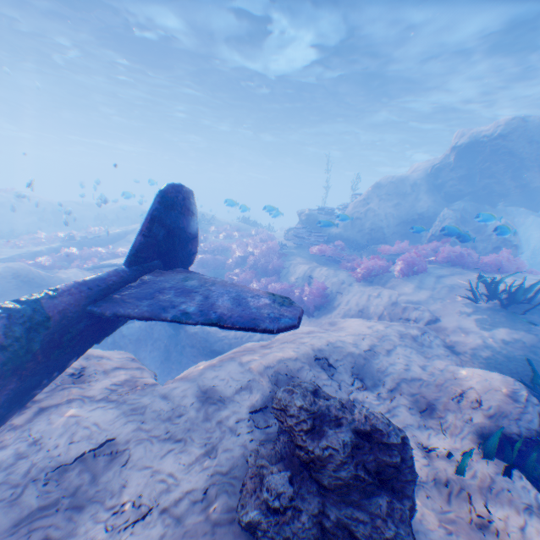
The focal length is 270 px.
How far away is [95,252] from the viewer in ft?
47.2

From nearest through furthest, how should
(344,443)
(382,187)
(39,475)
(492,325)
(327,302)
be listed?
(344,443) < (39,475) < (492,325) < (327,302) < (382,187)

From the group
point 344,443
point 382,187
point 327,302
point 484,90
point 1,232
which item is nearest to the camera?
point 344,443

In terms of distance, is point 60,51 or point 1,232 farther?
point 1,232

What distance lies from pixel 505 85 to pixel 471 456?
75.5ft

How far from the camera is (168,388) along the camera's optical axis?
3749 millimetres

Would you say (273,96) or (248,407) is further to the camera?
(273,96)

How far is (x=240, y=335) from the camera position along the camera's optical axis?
31.5 feet

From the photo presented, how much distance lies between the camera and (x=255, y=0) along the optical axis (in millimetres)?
12242

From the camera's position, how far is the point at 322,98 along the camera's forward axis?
21.3 m

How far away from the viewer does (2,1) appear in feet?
45.4

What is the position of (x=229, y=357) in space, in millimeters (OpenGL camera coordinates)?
(-681, -1481, -4578)

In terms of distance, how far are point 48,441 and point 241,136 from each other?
36077 mm

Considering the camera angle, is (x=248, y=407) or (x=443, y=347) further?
(x=443, y=347)

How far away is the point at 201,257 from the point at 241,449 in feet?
43.8

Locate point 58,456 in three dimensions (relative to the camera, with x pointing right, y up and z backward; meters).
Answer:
(-2.11, -1.86, -2.70)

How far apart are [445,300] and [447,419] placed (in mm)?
4834

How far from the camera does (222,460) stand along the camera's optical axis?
118 inches

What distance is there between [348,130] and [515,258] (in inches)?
892

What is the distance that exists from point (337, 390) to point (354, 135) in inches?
1210

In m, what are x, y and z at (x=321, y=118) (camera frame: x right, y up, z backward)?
(4.81, 14.22, -25.50)

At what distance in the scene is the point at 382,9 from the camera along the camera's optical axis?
1208cm

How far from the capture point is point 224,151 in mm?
43060
